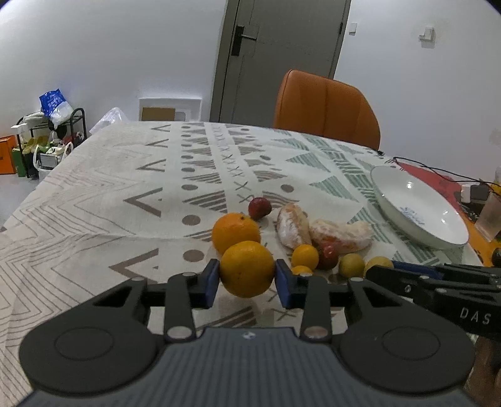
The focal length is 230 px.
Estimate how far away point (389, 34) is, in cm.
89.0
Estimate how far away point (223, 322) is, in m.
0.153
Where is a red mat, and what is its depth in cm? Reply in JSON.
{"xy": [438, 181], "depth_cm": 56.2}
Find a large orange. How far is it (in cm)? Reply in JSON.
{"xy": [247, 268], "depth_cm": 13.5}
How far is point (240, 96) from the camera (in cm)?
155.9
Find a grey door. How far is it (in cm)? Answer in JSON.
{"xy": [278, 56], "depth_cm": 140.6}
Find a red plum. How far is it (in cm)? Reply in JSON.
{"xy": [259, 208], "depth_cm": 24.5}
